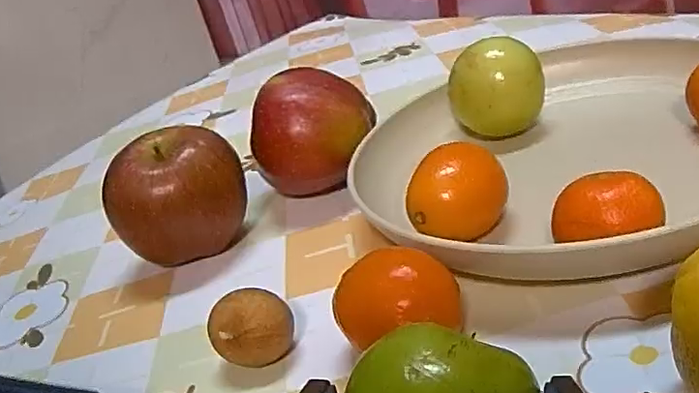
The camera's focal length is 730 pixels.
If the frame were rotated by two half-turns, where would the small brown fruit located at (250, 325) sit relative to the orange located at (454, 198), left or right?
Left

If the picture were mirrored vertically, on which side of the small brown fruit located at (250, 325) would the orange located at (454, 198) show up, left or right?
Right

